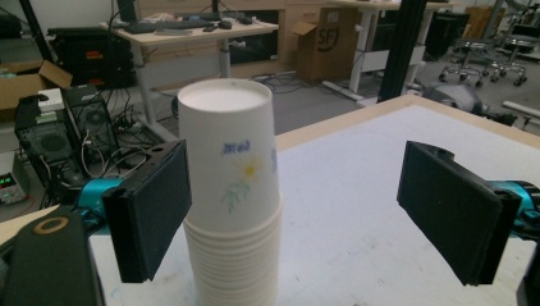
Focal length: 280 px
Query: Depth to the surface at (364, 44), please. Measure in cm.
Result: 214.1 centimeters.
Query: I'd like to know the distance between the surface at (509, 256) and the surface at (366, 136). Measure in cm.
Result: 27.1 centimeters.
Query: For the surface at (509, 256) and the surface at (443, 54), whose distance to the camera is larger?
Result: The surface at (443, 54).
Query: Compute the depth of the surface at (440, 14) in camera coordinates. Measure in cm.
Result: 344.2 centimeters.
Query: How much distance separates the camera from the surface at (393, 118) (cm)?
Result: 58.3 centimeters.
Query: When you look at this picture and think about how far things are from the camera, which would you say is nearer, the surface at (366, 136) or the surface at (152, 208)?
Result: The surface at (152, 208).
